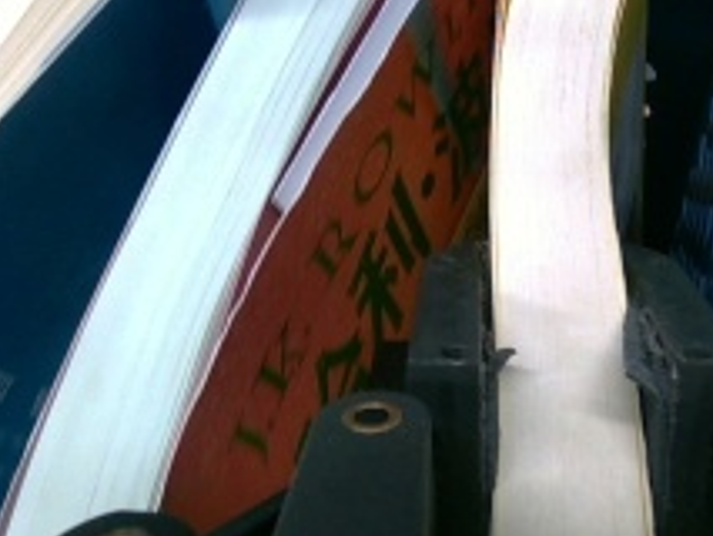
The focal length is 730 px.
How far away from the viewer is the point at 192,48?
14.1 centimetres

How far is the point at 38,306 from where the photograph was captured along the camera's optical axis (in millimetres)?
133

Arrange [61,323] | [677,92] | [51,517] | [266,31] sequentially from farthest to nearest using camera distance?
[677,92] → [61,323] → [266,31] → [51,517]

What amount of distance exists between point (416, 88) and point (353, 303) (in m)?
0.034

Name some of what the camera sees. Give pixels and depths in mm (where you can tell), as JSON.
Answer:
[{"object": "yellow-covered book", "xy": [567, 105]}, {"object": "red book", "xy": [359, 236], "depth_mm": 114}]

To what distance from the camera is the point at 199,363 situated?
0.092m

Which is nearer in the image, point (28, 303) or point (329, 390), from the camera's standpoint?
point (329, 390)

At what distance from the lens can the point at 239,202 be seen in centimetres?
10.0

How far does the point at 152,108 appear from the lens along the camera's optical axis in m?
0.139

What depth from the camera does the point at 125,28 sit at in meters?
0.125

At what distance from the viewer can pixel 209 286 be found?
9.6 centimetres

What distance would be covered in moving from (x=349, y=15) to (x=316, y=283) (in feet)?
0.133

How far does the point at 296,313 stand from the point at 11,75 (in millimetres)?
55

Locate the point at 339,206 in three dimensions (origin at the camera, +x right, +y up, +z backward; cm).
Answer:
(-0.2, 0.9, -10.9)

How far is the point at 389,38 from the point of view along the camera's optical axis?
4.31 inches

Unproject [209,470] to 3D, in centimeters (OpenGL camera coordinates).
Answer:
(-1.7, -2.5, -9.3)

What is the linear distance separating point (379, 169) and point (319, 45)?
2.1 centimetres

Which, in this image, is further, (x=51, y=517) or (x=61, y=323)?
(x=61, y=323)
